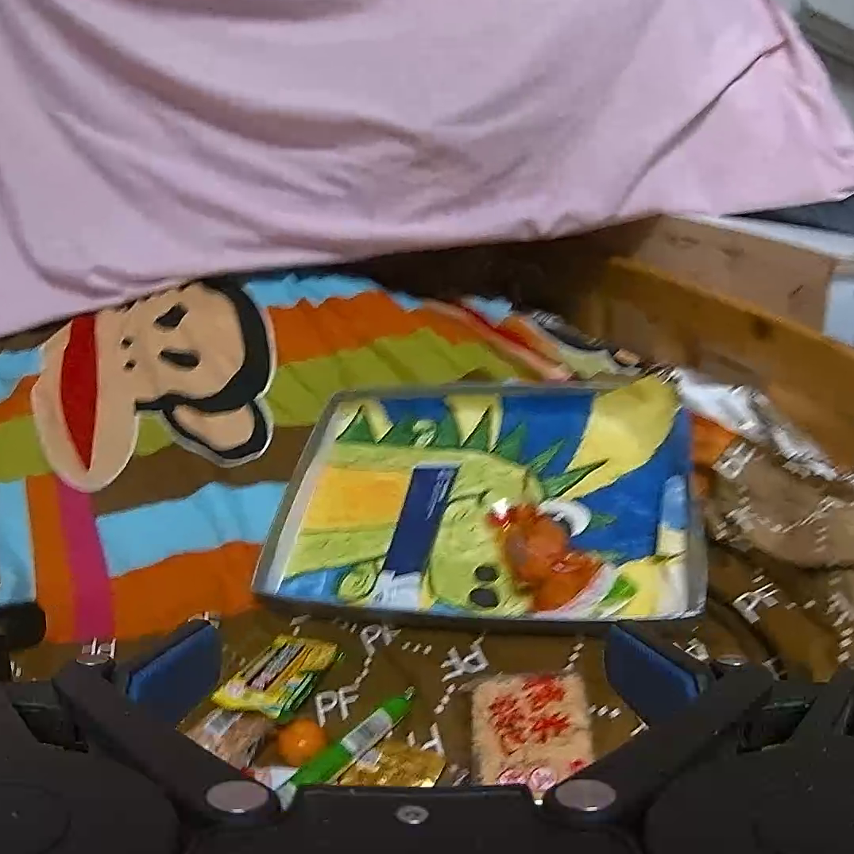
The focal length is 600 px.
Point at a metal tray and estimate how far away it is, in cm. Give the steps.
Pixel: (287, 522)
Edge pixels: (277, 514), (693, 494)
Apparent size = √((693 - 277)² + (514 - 494)²) = 416 px
Actual size ≈ 36.5 cm
Distance = focal length · actual size / apparent size = 600 · 36.5 / 416 = 52.6 cm
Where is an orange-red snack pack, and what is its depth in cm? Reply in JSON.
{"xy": [545, 561], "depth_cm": 43.5}
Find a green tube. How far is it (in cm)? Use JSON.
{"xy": [354, 740], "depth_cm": 35.4}
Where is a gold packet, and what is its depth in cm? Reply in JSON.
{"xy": [397, 765], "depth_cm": 35.0}
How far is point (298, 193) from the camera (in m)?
0.661
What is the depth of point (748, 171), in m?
0.591
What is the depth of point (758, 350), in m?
0.500
